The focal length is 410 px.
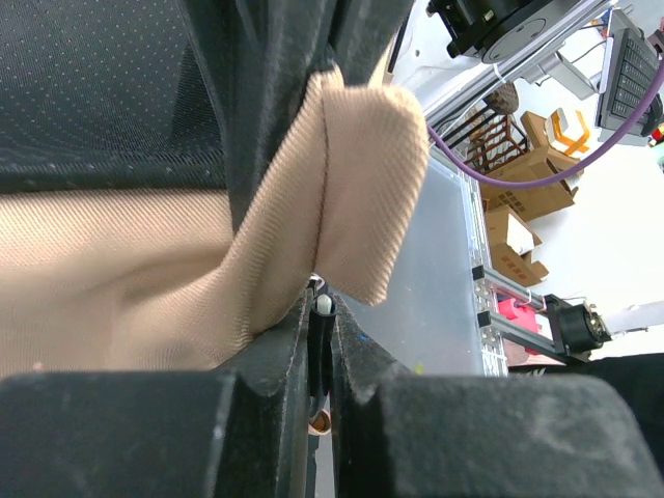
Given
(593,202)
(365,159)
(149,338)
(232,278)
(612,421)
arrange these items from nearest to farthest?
(612,421) → (365,159) → (232,278) → (149,338) → (593,202)

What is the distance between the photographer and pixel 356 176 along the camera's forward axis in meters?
0.069

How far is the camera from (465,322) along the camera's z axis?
80.9 cm

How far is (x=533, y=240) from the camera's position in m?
2.106

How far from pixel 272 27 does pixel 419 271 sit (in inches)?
29.09

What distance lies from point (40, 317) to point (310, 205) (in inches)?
3.54

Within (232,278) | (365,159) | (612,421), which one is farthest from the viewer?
(232,278)

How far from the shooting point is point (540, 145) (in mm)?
2240

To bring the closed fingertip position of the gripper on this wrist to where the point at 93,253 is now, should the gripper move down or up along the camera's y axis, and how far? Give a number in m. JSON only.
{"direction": "up", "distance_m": 0.018}

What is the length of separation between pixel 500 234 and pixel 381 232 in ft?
6.808

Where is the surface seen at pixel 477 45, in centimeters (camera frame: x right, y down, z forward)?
(13.7, -18.5, 35.9)

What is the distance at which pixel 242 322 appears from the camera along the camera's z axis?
97mm

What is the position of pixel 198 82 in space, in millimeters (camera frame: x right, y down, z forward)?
(-39, -54, 128)

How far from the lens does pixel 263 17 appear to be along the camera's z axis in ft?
0.251

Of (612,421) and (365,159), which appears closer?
(612,421)

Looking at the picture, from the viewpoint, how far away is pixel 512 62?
714 millimetres

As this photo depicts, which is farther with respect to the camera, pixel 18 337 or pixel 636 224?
pixel 636 224

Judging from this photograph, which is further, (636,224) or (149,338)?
(636,224)

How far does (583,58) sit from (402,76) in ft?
1.853

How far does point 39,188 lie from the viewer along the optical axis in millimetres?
100

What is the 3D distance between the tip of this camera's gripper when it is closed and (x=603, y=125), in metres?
0.705

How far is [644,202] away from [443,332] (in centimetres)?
184.7

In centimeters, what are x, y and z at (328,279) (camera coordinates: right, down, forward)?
(0.1, 0.6, 8.4)

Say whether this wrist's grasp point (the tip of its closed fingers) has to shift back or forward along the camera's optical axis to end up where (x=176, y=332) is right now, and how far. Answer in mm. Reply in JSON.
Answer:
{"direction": "back", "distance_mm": 45}

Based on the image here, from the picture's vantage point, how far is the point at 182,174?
3.93 inches

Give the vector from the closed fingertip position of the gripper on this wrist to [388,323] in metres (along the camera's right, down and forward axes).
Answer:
(0.108, 0.098, 0.525)

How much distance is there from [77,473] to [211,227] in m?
0.076
